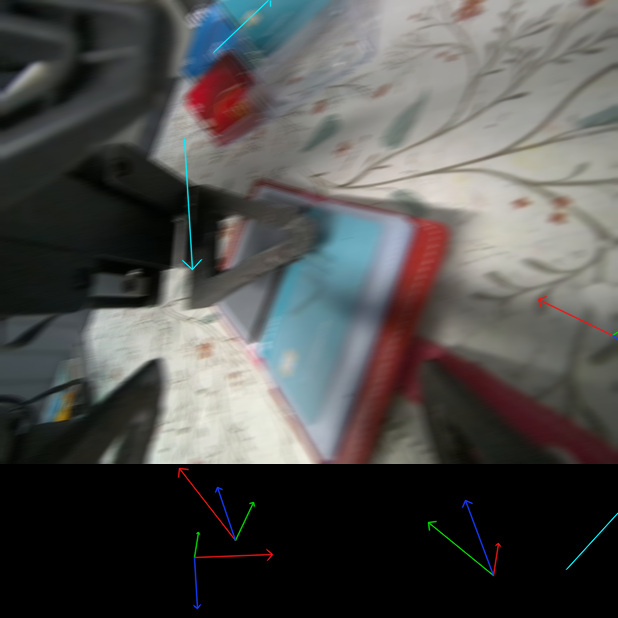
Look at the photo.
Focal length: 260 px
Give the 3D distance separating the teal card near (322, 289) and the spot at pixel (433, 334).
48 mm
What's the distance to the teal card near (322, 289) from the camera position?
123 mm
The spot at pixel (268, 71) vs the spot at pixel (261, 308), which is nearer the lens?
the spot at pixel (261, 308)
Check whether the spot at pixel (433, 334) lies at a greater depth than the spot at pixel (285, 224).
nope
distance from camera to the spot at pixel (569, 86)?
97 mm
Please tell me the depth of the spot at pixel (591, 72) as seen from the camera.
94 mm
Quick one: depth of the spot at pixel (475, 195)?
107 mm
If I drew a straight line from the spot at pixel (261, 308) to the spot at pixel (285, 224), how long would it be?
54 mm
